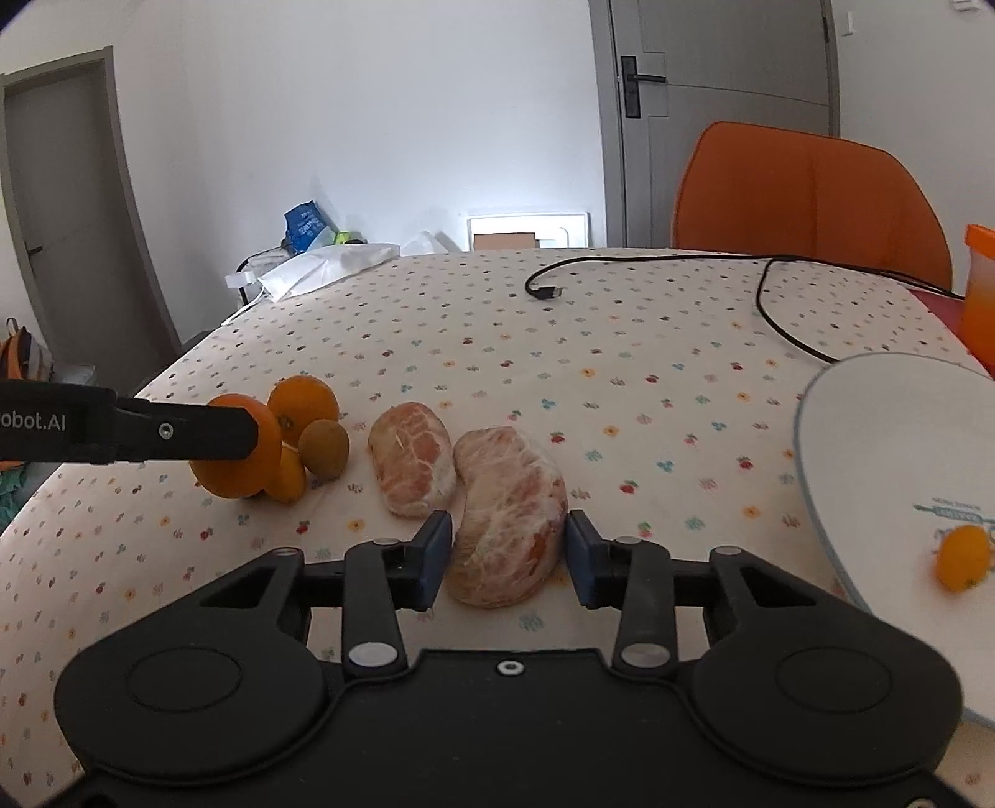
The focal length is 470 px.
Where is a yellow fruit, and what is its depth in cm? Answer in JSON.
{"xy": [323, 444], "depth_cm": 20.3}
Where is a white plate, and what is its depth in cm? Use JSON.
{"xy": [893, 433], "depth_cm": 16.9}
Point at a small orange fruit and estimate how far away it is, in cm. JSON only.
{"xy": [288, 486], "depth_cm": 19.4}
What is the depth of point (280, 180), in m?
1.75
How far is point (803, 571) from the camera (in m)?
0.14
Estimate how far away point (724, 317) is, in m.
0.31
